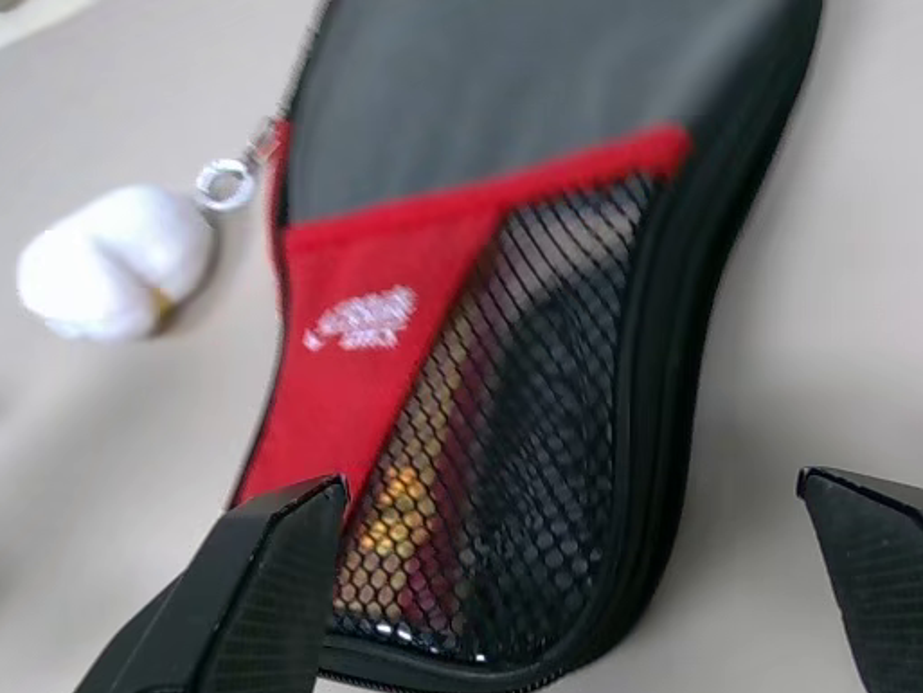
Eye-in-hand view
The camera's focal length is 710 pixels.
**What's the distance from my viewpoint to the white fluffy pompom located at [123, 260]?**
It's roughly 24.3 cm from the lens.

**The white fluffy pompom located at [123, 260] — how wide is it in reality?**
6.3 cm

